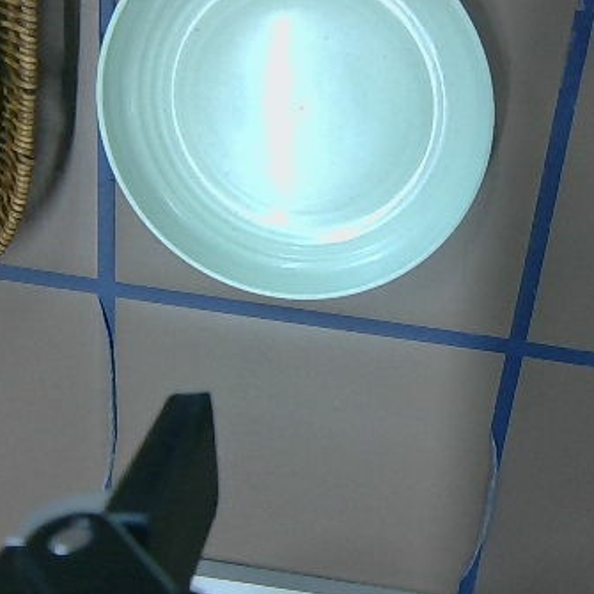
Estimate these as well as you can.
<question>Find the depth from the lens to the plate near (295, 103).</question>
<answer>It's 42.2 cm away.</answer>
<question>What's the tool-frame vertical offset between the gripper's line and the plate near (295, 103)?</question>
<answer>Looks like 3.6 cm up.</answer>
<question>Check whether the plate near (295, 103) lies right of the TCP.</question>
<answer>no</answer>
